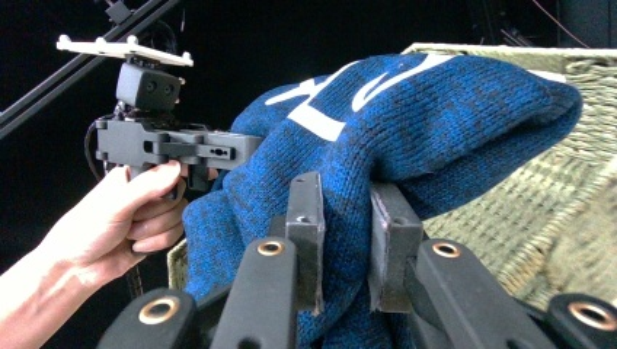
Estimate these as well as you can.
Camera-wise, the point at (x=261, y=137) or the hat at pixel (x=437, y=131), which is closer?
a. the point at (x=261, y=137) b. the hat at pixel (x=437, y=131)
b
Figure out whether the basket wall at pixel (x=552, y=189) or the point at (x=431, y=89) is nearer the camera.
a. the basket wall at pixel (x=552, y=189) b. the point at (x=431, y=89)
b
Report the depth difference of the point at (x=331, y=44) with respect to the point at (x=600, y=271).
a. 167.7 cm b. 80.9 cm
b
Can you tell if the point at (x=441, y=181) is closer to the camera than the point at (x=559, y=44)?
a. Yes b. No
a
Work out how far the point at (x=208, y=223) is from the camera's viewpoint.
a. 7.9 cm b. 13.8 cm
b
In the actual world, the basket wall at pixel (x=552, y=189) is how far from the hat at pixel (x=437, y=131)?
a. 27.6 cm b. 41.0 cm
a
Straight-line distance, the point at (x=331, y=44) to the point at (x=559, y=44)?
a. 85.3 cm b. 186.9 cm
a
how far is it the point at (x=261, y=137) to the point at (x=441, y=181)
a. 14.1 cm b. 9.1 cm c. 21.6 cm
a
